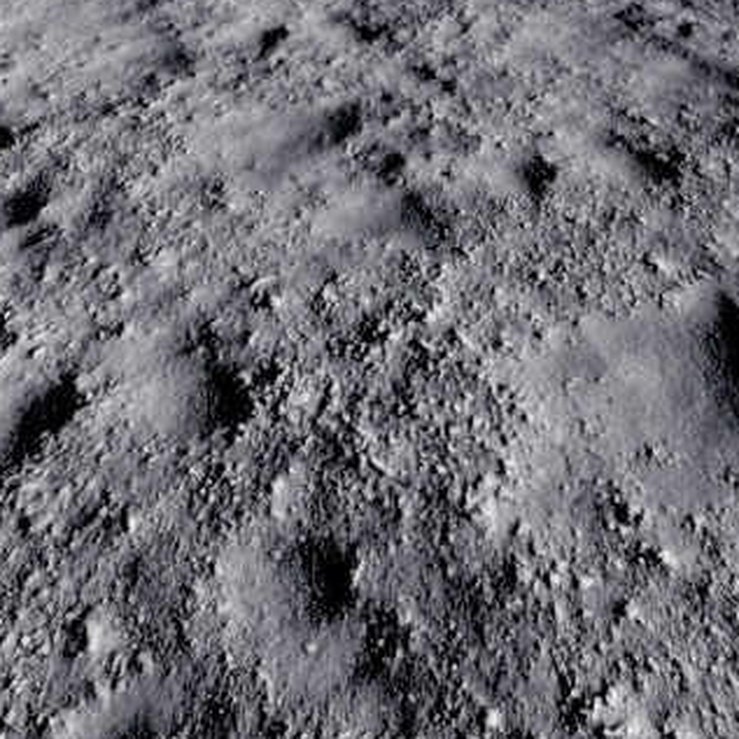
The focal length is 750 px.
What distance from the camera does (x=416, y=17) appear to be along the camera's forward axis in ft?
29.1

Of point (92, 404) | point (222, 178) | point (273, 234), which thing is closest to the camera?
point (92, 404)

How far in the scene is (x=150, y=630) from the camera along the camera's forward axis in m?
3.48

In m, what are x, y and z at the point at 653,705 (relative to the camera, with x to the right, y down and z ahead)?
(1.15, 1.34, 3.02)

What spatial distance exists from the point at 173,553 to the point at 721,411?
3.01 metres

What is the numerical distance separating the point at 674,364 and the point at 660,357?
0.30 feet

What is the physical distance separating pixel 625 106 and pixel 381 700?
598 centimetres

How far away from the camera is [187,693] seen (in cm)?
327

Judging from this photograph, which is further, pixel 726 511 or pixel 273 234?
pixel 273 234

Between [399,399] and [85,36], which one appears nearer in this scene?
[399,399]

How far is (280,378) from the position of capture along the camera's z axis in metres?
4.51

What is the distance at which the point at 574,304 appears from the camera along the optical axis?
4846 mm

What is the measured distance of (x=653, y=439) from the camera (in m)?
3.99

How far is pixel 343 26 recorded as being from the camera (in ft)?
28.5

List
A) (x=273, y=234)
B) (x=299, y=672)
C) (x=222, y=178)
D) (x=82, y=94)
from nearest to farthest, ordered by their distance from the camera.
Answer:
1. (x=299, y=672)
2. (x=273, y=234)
3. (x=222, y=178)
4. (x=82, y=94)

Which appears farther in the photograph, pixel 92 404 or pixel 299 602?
pixel 92 404

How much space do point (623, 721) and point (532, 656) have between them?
422 millimetres

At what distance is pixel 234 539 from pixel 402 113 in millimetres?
4734

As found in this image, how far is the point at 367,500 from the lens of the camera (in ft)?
12.6

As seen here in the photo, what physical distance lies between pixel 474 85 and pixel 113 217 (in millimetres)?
3843

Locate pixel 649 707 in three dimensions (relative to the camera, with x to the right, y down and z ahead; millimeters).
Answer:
(1134, 1347, 3018)

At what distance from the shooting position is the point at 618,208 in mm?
5647

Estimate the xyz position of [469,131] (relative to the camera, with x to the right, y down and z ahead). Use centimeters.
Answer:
(94, -221, 670)
